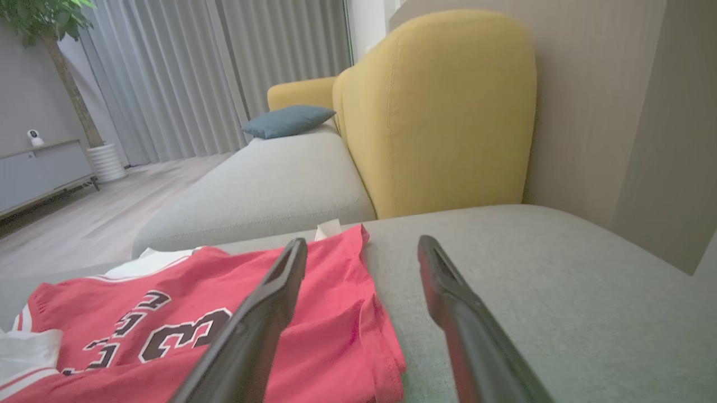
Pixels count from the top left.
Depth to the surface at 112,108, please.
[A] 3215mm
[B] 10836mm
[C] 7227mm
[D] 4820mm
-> [A] 3215mm
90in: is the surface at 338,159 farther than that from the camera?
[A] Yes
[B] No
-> [B] No
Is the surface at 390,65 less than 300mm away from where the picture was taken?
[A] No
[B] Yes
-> [A] No
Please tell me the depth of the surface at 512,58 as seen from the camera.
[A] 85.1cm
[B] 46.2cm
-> [B] 46.2cm
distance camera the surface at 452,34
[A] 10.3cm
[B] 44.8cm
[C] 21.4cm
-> [B] 44.8cm
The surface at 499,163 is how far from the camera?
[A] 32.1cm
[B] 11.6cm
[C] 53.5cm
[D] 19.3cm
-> [C] 53.5cm
